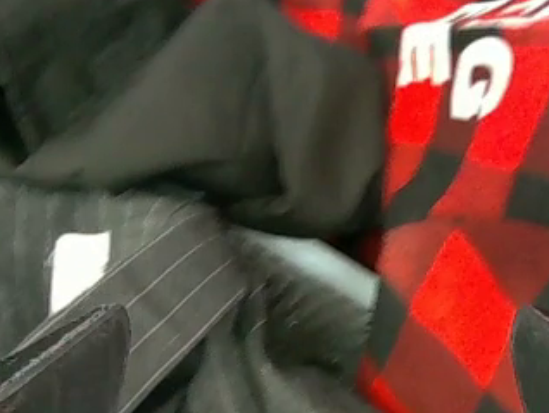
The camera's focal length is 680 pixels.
Prompt: Estimate how far from the lens point (380, 287) is.
Response: ~253 mm

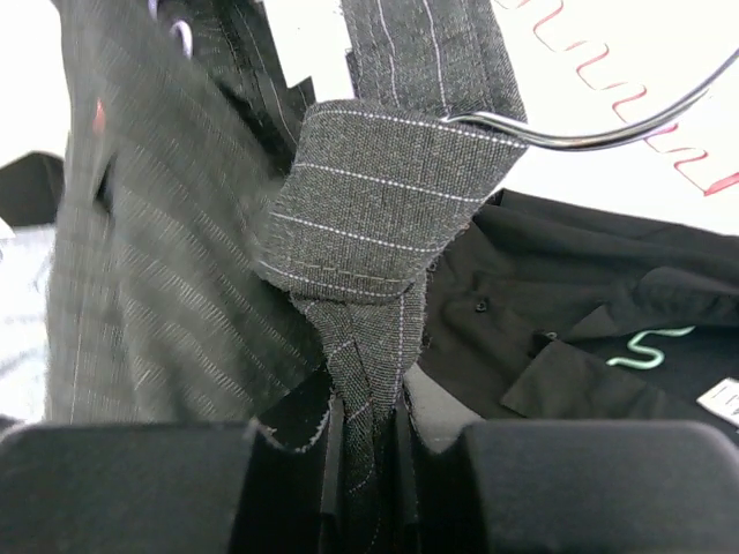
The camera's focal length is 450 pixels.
Prompt: Estimate how far from the lens point (569, 364) is.
Response: ~320 mm

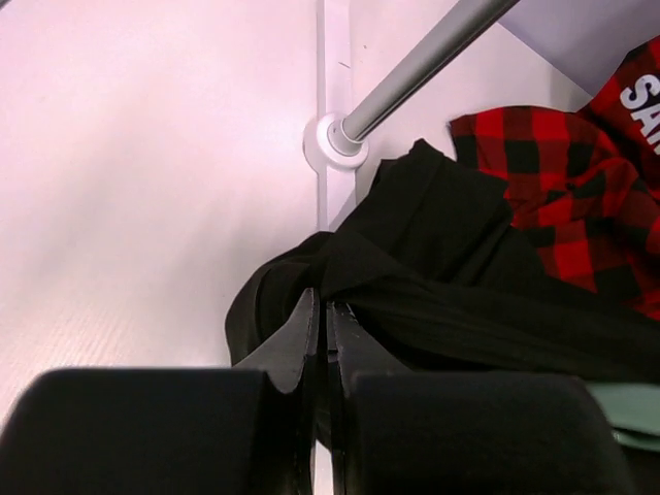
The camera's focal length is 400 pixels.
Prompt: Estimate how far from the lens point (588, 287) is.
Response: ~450 mm

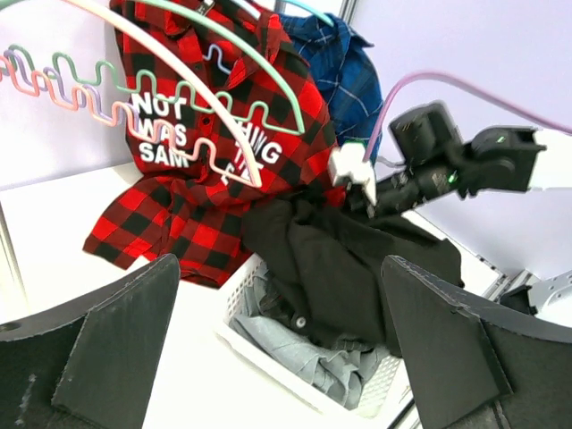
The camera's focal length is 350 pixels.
Prompt: Estimate how far from the lens point (164, 208) is.
Response: ~674 mm

